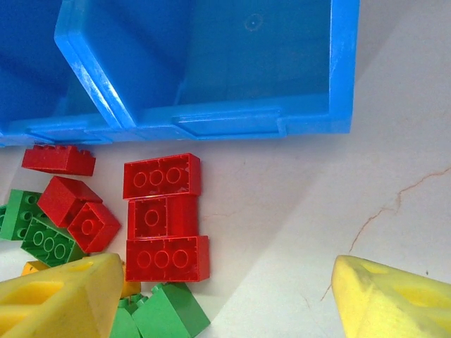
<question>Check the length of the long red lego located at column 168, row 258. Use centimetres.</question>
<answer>close to 6.6 centimetres</answer>
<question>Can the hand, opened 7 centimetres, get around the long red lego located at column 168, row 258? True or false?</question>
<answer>true</answer>
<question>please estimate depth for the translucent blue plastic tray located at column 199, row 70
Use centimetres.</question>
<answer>About 25.4 centimetres from the camera.</answer>
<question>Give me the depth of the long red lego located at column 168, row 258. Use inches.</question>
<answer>The depth is 8.1 inches.</answer>
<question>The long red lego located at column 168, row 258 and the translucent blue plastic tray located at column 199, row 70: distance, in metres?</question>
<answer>Looks like 0.166 metres.</answer>
